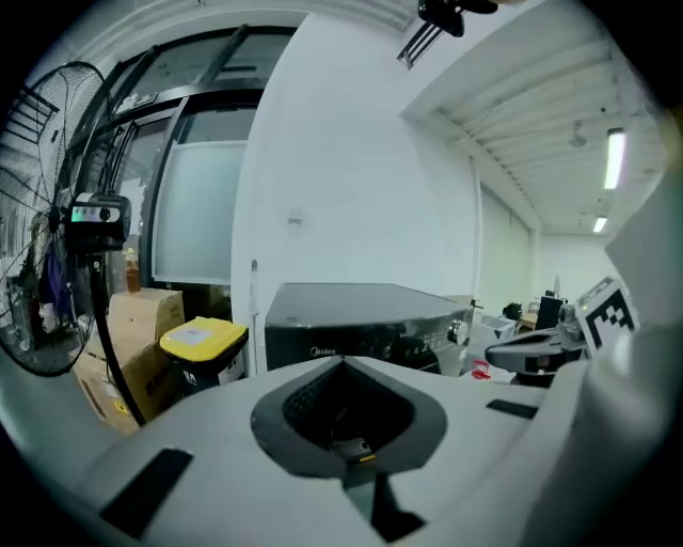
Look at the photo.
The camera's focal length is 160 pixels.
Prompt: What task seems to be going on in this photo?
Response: Possibly operating or approaching a dark appliance

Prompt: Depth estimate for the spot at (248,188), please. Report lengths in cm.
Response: about 84.5 cm

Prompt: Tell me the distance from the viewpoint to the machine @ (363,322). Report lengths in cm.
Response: about 29.8 cm

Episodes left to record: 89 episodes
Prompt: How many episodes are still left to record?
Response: There are 89 episodes left to record.

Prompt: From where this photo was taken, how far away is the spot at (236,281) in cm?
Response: about 87.9 cm

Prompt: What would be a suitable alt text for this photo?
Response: Fisheye view of a white-walled room with a dark boxy appliance, a large fan and cardboard boxes.

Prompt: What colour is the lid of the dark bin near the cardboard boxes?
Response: Yellow

